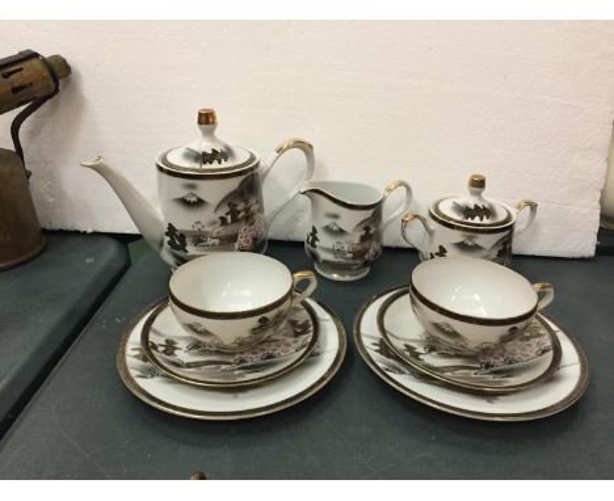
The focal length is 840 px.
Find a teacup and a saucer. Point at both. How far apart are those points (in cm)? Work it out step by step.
Teacup: at (235, 298), depth ≈ 77.2 cm
Saucer: at (462, 399), depth ≈ 67.3 cm
Difference in the image plane ≈ 20.3 cm
Depth difference = 77.2 − 67.3 = 9.9 cm
Straight-line distance = √(difference in the image plane² + depth difference²) = √(20.3² + 9.9²) = 22.6 cm
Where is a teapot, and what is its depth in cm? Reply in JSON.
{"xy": [205, 196], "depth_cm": 79.0}
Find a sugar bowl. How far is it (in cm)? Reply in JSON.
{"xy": [469, 226], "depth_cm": 79.5}
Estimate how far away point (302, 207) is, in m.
0.916
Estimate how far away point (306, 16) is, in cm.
82.2
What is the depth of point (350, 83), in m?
0.844
